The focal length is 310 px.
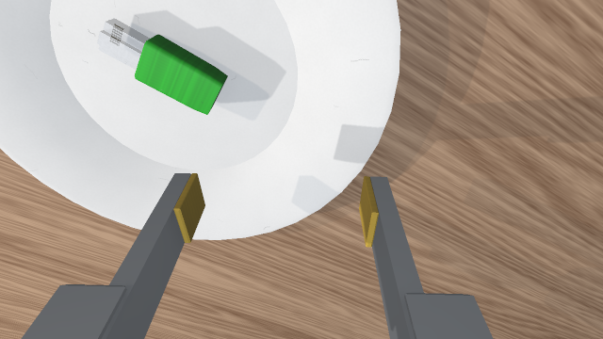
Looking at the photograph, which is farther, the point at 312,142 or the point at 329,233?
the point at 329,233

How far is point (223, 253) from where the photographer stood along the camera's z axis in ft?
0.68

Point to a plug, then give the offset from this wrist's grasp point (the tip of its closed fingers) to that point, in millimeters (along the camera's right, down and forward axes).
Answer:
[164, 65], offset (-44, -47, -1)

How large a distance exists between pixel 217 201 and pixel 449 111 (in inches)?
4.86

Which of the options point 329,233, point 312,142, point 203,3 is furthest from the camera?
point 329,233

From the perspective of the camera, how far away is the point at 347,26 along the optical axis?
0.366 feet

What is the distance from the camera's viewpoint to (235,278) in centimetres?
22.2

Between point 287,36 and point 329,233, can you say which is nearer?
point 287,36

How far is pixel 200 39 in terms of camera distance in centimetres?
12.3

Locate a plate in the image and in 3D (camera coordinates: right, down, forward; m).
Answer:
(255,132), at (-0.022, -0.018, 0.148)

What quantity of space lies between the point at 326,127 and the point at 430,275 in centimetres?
14.4

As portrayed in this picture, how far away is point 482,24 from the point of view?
12.2cm

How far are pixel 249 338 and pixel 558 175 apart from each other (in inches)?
10.14

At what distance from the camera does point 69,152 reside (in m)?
0.15

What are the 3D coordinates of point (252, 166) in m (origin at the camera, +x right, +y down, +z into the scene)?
(-0.025, -0.002, 0.157)

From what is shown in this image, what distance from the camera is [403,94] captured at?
0.14m

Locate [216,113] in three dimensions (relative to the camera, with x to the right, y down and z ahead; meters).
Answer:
(-0.039, -0.026, 0.142)

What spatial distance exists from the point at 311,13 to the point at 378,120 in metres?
0.05

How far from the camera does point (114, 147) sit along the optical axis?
15.2 centimetres
